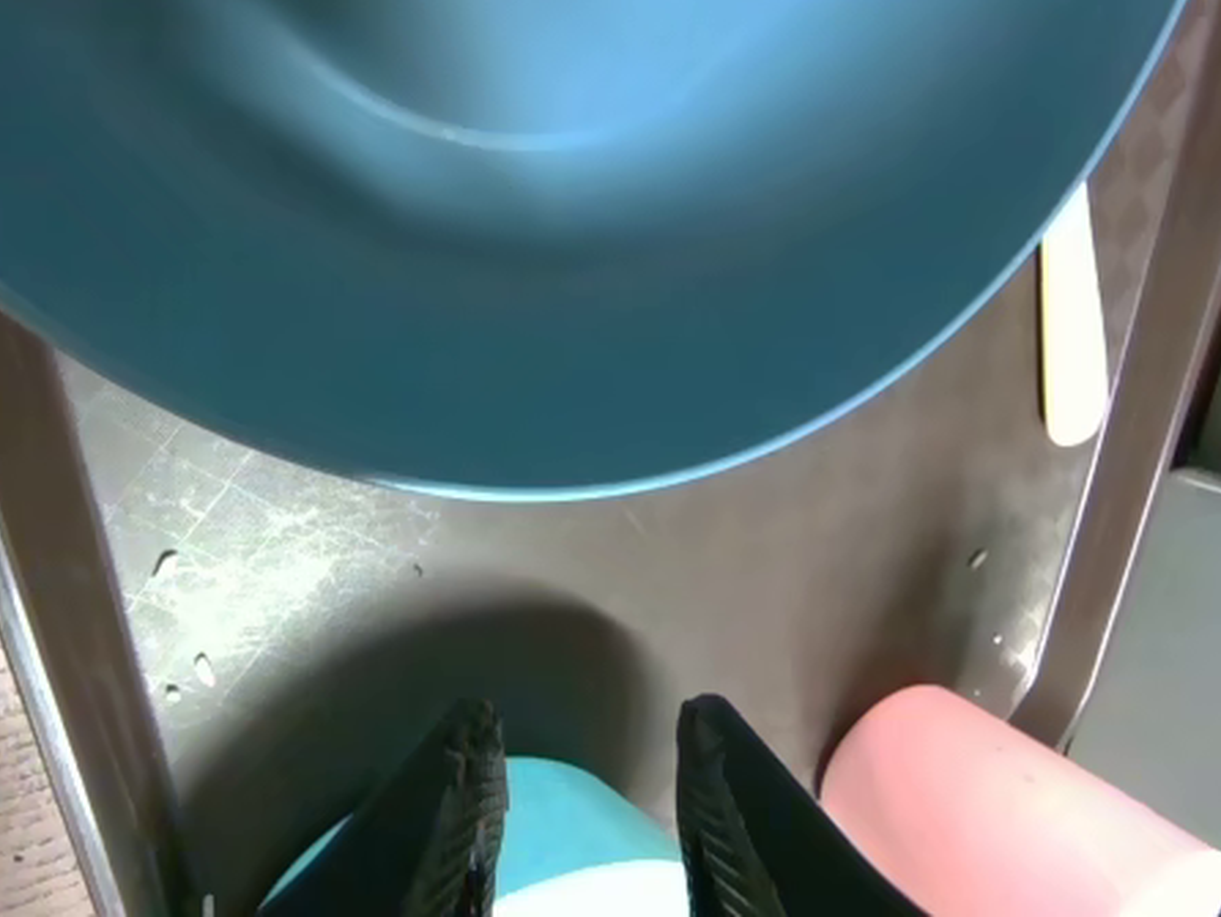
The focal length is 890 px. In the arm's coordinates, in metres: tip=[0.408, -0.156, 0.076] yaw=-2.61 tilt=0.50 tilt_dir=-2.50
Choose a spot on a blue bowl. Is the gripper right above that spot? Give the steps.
Blue bowl: at (507, 209)
Where the gripper would land: (359, 455)
Gap right in the picture: about 0.027 m
Gap up in the picture: about 0.042 m
Picture right, in the arm's axes = (cos(yaw), sin(yaw)) = (cos(-2.61), sin(-2.61)) = (-0.862, -0.507)
Picture up, in the arm's axes = (-sin(yaw), cos(yaw)) = (0.507, -0.862)
Move = gap right * picture right + gap up * picture up = 0.027 * (-0.862, -0.507) + 0.042 * (0.507, -0.862) = (-0.002, -0.050) m
Target = tip + move = (0.408, -0.156) + (-0.002, -0.050) = (0.406, -0.206) m
Length of the move = sqrt((-0.002)^2 + (-0.050)^2) = 0.050 m
Lined up (within 0.02 m)? 0.050 >= 0.02, so no
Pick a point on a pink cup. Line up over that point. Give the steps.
Pink cup: at (1000, 833)
Where the gripper would land: (359, 455)
Gap right in the picture: about 0.136 m
Gap up in the picture: about -0.111 m
Picture right, in the arm's axes = (cos(yaw), sin(yaw)) = (cos(-2.61), sin(-2.61)) = (-0.862, -0.507)
Picture up, in the arm's axes = (-sin(yaw), cos(yaw)) = (0.507, -0.862)
Move = gap right * picture right + gap up * picture up = 0.136 * (-0.862, -0.507) + (-0.111) * (0.507, -0.862) = (-0.174, 0.027) m
Target = tip + move = (0.408, -0.156) + (-0.174, 0.027) = (0.234, -0.129) m
Length of the move = sqrt((-0.174)^2 + 0.027^2) = 0.176 m
Already lined up (within 0.02 m)? 0.176 >= 0.02, so no
